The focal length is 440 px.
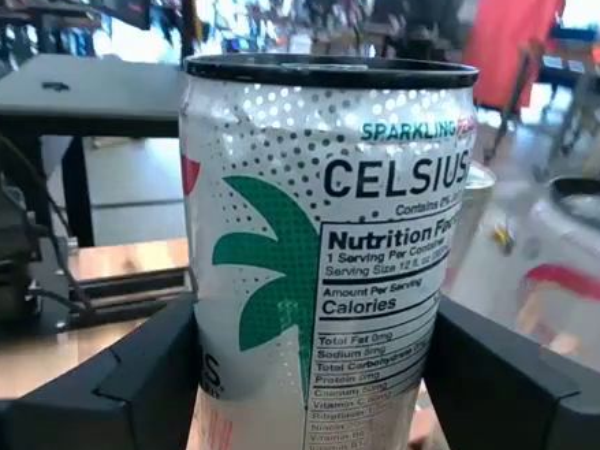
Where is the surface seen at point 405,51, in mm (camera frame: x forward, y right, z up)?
(4419, 1023, 1697)

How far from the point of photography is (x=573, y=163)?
392.7cm

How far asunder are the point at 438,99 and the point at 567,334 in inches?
4.77

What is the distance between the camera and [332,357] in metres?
0.080

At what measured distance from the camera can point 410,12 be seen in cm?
426.6

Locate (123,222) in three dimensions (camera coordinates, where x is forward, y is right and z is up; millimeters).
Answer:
(2367, -966, 15)

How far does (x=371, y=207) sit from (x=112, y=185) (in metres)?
2.947

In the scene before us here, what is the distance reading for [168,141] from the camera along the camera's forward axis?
3565 mm

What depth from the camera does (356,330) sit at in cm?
7.8

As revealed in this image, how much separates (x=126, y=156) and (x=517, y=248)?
132.61 inches

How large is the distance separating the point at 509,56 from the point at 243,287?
480.2 cm

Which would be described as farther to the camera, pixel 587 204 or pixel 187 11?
pixel 187 11

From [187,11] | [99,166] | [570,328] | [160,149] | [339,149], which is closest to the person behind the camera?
[339,149]

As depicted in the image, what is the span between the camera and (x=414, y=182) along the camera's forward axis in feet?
0.231

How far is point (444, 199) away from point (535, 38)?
4.648 m

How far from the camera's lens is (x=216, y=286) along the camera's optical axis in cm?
8.1

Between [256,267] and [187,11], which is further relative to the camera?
[187,11]

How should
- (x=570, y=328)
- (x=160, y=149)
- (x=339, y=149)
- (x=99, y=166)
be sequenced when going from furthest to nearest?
(x=160, y=149), (x=99, y=166), (x=570, y=328), (x=339, y=149)

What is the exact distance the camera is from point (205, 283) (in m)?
0.084

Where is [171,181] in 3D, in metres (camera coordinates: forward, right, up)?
(2.903, -0.856, 0.290)

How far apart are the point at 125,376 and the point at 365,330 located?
41 millimetres

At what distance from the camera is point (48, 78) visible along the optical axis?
978mm

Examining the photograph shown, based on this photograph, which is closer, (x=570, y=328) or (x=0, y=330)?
(x=570, y=328)
